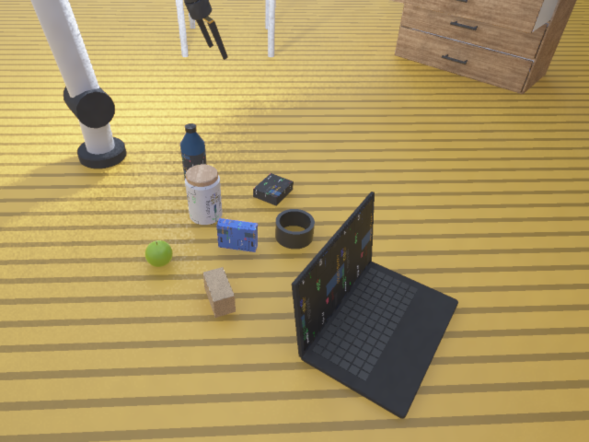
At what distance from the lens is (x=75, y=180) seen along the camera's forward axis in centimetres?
125.2

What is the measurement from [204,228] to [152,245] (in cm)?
16.4

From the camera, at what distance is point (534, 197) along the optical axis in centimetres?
129.0

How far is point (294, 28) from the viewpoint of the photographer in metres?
2.32

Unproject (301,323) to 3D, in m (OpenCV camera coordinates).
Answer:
(0.012, 0.182, 0.801)

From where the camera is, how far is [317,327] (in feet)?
2.85

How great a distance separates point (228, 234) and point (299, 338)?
33.1cm

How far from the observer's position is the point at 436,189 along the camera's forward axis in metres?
1.30

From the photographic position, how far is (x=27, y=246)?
1.05 m

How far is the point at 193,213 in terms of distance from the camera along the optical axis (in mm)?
1110

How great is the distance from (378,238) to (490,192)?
40.4cm

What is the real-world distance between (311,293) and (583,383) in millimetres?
530

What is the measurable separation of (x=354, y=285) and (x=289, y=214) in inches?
9.85

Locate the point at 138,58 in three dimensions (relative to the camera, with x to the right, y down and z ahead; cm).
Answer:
(-67.8, -70.5, 193.9)

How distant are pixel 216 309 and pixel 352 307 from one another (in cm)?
28.0

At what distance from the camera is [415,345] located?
34.69 inches

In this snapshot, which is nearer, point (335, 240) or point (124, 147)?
point (335, 240)

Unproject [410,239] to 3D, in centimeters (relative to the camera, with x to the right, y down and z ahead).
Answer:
(28.7, 4.7, 113.0)

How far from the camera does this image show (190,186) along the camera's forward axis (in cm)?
106.2
